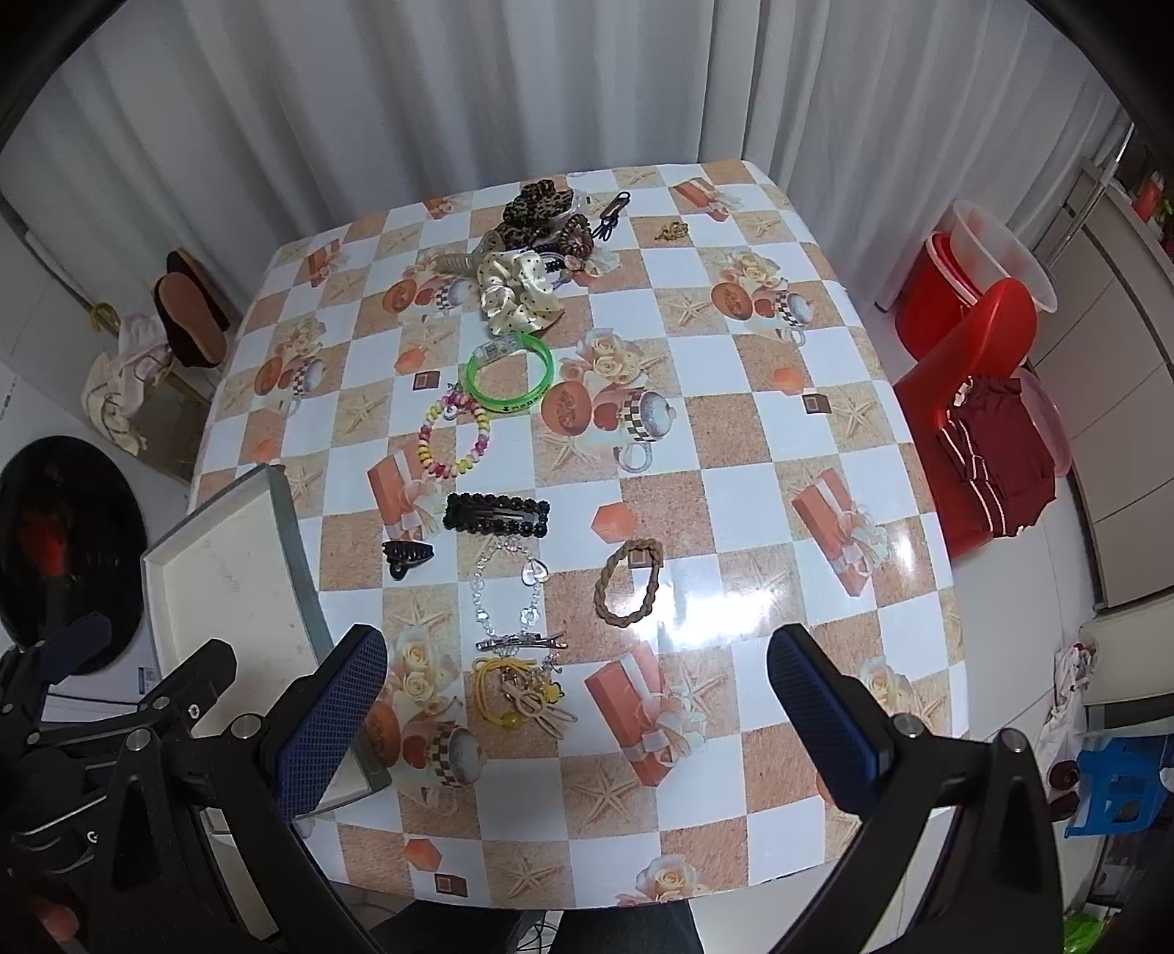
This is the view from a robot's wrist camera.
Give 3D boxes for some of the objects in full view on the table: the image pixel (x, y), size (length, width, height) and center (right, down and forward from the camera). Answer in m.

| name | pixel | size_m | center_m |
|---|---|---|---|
| cream satin scrunchie | [517, 294] | [0.097, 0.061, 0.062] | [-0.071, -0.168, 0.386] |

